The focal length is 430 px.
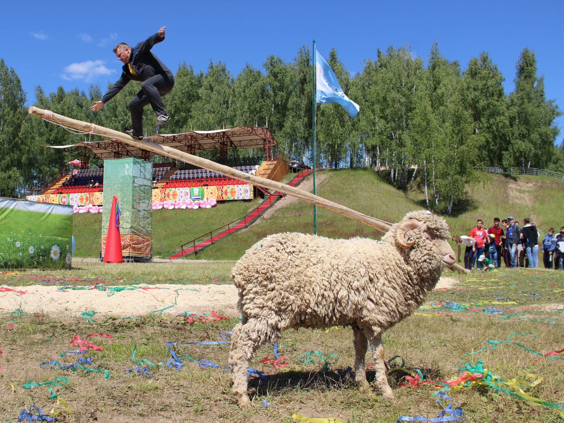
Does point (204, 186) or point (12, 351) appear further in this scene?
point (204, 186)

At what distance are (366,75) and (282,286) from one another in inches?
2011

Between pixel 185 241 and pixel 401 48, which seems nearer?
pixel 185 241

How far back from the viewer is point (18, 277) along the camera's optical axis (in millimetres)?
11463

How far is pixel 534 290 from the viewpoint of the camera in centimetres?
1115

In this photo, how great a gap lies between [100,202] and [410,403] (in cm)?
4326

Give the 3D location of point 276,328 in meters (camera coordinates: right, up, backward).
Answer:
(-0.06, -1.13, -4.12)

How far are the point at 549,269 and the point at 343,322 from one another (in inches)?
642

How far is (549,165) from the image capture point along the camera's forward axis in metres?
60.4

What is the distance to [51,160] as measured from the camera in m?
54.4

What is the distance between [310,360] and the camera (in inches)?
214

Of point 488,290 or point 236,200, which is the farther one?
point 236,200

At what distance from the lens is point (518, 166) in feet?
170

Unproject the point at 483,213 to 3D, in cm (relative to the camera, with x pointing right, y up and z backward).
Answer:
(1747, -16, -3756)

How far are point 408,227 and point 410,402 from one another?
1.75m

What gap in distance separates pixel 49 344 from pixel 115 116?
162ft

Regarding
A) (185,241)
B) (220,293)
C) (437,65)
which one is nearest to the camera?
(220,293)

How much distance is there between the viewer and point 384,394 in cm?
414

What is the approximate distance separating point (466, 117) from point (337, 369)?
39.0 metres

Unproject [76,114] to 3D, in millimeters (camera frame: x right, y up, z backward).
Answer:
(-24476, 11563, -50469)

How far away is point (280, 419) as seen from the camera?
3.59 metres

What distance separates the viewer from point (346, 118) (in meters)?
46.5

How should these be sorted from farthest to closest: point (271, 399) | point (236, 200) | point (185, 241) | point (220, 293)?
point (236, 200) > point (185, 241) > point (220, 293) > point (271, 399)
